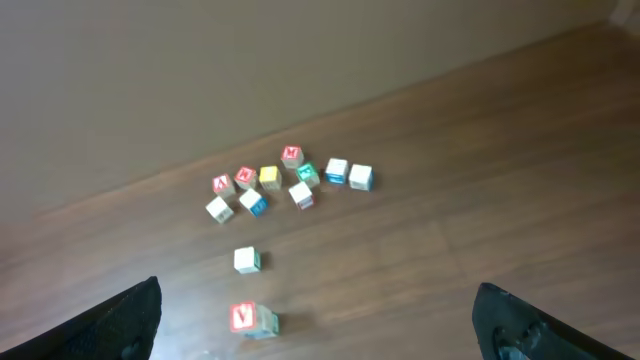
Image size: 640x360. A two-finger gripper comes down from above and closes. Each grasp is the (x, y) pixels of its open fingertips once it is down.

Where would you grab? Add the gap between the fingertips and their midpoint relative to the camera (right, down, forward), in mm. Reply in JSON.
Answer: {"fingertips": [[260, 188], [284, 186]], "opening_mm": 45, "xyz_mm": [-79, 14, 583]}

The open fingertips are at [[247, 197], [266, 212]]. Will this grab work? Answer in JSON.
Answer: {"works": true}

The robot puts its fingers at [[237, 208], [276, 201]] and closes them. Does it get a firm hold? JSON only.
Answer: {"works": true}

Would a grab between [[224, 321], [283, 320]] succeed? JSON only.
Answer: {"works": true}

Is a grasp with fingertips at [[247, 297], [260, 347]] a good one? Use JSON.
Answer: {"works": true}

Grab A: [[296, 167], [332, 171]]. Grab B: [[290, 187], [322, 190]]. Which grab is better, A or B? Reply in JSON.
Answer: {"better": "B", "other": "slips"}

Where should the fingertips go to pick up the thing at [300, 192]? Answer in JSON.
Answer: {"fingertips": [[284, 192], [327, 196]]}

